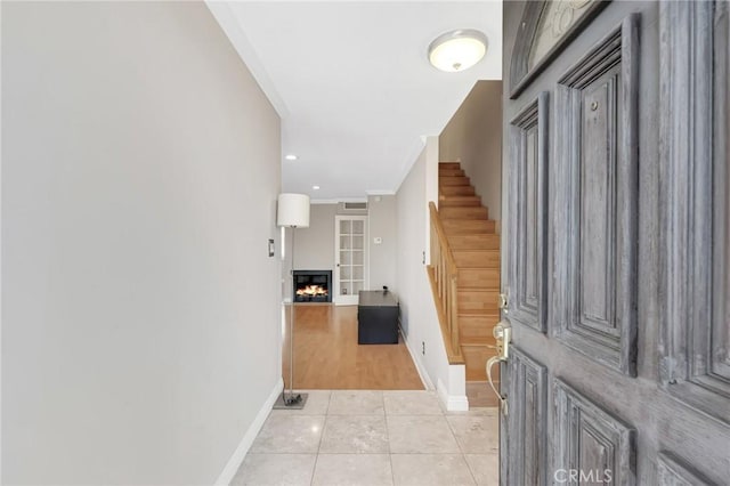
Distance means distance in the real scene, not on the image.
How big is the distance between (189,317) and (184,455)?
54cm

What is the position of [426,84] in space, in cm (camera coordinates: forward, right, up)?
(234, 42, 110)

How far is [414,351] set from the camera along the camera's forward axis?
13.3ft

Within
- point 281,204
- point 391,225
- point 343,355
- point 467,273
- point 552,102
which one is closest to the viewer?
point 552,102

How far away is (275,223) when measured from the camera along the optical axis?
2.71m

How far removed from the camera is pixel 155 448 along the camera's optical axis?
117 cm

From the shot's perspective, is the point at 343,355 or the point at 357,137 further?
the point at 343,355

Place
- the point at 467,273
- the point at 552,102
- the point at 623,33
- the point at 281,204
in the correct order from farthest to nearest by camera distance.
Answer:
1. the point at 467,273
2. the point at 281,204
3. the point at 552,102
4. the point at 623,33

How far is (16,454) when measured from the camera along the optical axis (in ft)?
2.35

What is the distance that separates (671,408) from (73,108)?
1.36m

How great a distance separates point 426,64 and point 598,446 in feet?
6.76

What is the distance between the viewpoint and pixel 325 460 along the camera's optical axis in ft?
6.62

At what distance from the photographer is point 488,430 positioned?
2.36 metres

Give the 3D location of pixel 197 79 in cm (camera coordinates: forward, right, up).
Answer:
(147, -73, 72)

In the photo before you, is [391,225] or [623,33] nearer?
[623,33]

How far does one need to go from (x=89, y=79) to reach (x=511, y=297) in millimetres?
1323

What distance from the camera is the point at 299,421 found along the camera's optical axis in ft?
8.03

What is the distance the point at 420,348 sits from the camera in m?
3.78

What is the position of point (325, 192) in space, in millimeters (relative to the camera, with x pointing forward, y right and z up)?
(6801, -794, 1024)

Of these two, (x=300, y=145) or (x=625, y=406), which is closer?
(x=625, y=406)

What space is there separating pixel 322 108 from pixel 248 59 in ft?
2.76

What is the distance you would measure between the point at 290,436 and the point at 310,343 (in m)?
2.40

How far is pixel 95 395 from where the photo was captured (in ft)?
3.02
